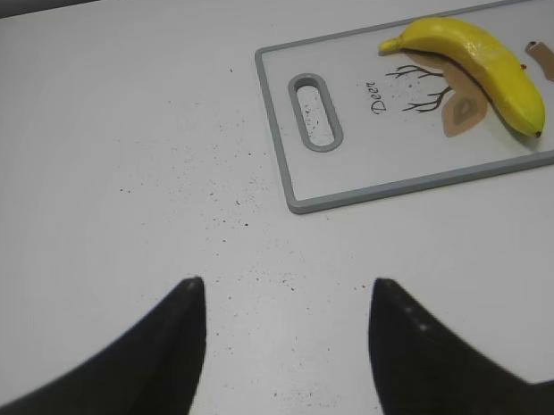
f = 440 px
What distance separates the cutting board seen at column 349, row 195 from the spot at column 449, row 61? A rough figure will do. Approximately 0.20 m.
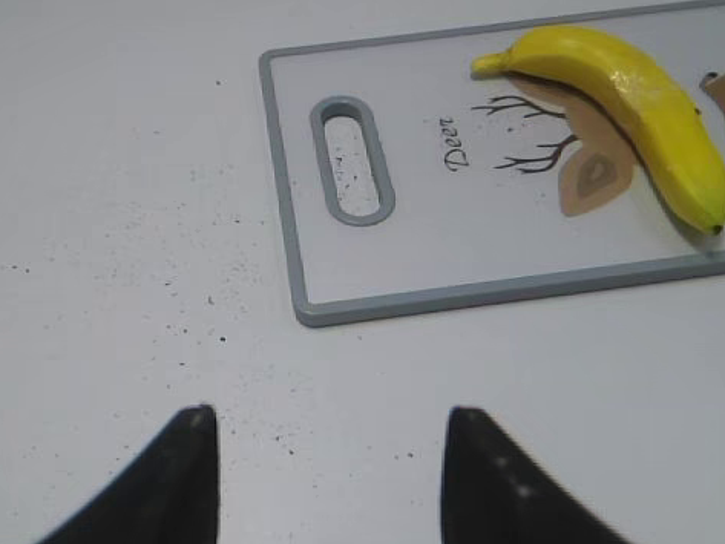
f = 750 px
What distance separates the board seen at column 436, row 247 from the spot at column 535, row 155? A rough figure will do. Approximately 0.09 m.
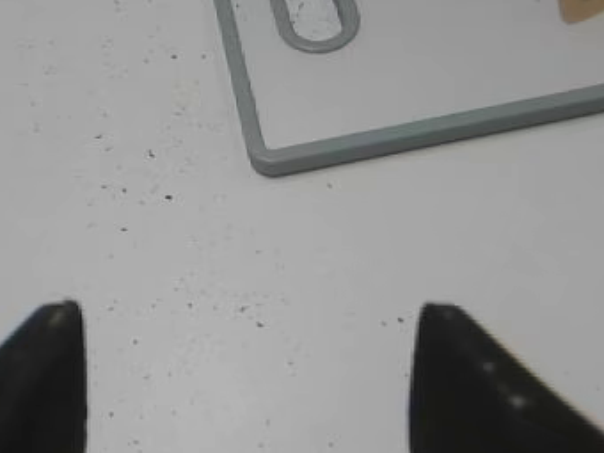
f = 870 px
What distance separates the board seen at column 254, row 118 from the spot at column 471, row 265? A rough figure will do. Approximately 0.12 m.
